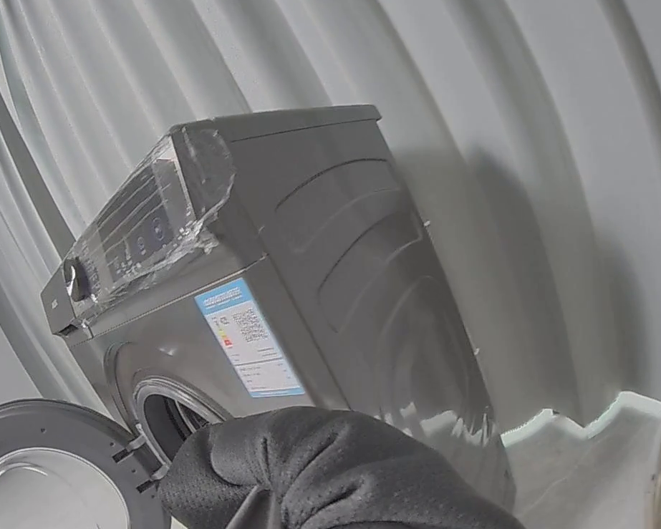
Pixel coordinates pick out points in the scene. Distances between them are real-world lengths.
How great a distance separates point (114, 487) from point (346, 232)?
2.071 feet

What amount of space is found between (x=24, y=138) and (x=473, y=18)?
1747mm

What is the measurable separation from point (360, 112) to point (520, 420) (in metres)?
0.817

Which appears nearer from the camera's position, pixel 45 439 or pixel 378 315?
pixel 378 315

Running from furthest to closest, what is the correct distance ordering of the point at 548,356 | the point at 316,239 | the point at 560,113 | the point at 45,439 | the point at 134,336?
the point at 548,356 > the point at 560,113 > the point at 45,439 > the point at 134,336 > the point at 316,239

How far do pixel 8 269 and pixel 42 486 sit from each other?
218.0 centimetres

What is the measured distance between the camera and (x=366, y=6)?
0.695 metres

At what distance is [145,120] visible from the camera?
3.555ft

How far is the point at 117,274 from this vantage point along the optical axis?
0.361 m

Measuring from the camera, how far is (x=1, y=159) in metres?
1.372

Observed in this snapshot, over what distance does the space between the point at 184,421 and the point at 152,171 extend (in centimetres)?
53.2

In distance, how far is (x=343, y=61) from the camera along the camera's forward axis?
0.708m

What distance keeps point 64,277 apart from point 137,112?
0.870 m

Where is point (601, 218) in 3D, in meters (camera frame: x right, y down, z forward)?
(0.556, -0.099, 0.674)

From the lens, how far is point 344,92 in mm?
756

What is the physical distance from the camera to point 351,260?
39.7 centimetres

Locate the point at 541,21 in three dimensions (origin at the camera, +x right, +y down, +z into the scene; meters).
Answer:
(0.398, -0.451, 0.577)

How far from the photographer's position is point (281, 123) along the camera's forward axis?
36.9 cm

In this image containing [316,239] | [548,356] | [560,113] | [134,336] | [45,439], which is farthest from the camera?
[548,356]

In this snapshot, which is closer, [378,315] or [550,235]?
[378,315]

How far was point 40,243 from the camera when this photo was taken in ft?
4.746

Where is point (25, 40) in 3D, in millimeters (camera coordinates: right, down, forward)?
(-1284, -1003, 1149)
